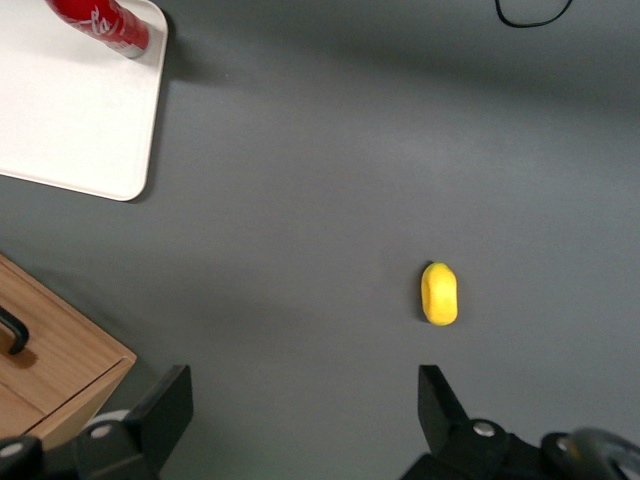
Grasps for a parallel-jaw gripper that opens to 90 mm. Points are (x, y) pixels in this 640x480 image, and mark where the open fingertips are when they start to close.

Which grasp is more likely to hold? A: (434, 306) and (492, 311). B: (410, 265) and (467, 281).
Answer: B

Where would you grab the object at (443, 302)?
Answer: [[414, 292], [458, 290]]

